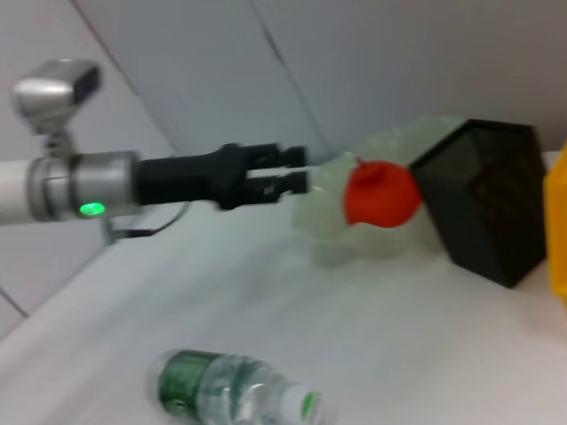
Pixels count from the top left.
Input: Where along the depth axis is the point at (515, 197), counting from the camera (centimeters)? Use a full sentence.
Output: The camera sees the point at (515, 197) at a depth of 41.3 cm.
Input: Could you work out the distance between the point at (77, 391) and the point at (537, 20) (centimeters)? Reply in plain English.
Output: Straight-line distance, the point at (77, 391) to the point at (537, 20): 62.9 cm.
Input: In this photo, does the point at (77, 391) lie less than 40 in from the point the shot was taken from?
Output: Yes.
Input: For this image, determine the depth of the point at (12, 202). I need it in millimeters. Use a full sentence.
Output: Relative to the camera, the point at (12, 202) sits at a depth of 479 mm.
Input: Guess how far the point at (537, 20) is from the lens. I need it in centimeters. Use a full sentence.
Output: The point at (537, 20) lies at roughly 50.8 cm from the camera.
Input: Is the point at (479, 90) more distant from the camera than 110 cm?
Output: No.
